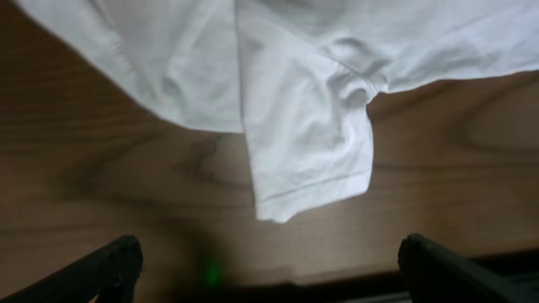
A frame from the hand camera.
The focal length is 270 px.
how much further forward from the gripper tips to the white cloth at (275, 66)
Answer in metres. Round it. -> Around 0.12 m
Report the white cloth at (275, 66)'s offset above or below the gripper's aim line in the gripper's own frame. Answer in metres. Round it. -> Up: 0.04 m
